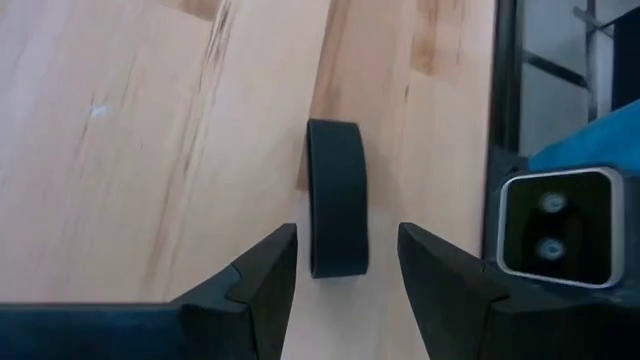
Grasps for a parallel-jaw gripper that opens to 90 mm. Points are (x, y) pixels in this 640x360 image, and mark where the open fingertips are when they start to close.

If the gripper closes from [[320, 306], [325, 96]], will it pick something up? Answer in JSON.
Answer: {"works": true}

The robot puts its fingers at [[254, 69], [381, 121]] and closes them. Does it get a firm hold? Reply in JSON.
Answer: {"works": false, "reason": "slips"}

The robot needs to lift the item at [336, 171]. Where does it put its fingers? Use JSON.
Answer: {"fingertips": [[273, 196], [377, 197]]}

